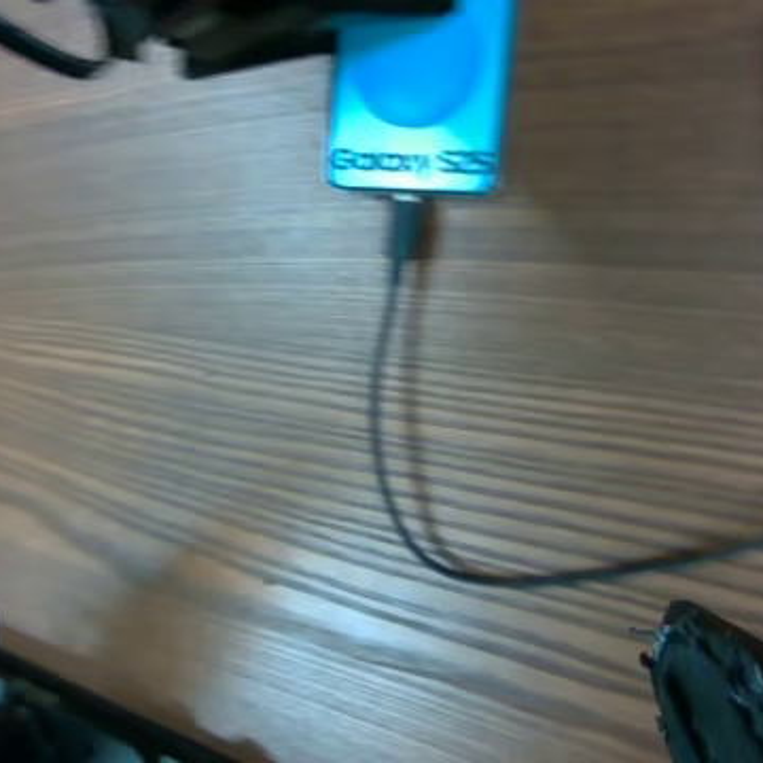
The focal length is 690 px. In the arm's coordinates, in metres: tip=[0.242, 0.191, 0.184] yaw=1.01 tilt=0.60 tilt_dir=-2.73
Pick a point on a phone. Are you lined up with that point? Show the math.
Phone: at (422, 66)
Going straight down, the gripper lands at: (576, 424)
Offset right in the picture ≈ -0.061 m
Offset up in the picture ≈ 0.137 m
Picture right, in the arm's axes = (cos(yaw), sin(yaw)) = (cos(1.01), sin(1.01)) = (0.532, 0.847)
Picture up, in the arm's axes = (-sin(yaw), cos(yaw)) = (-0.847, 0.532)
Move = offset right · picture right + offset up · picture up = -0.061 · (0.532, 0.847) + 0.137 · (-0.847, 0.532) = (-0.148, 0.021) m
New position = tip + move = (0.242, 0.191) + (-0.148, 0.021) = (0.094, 0.212) m
Distance to move = √((-0.148)² + 0.021²) = 0.149 m
Lined up (within 0.02 m)? 0.149 ≥ 0.02, so no
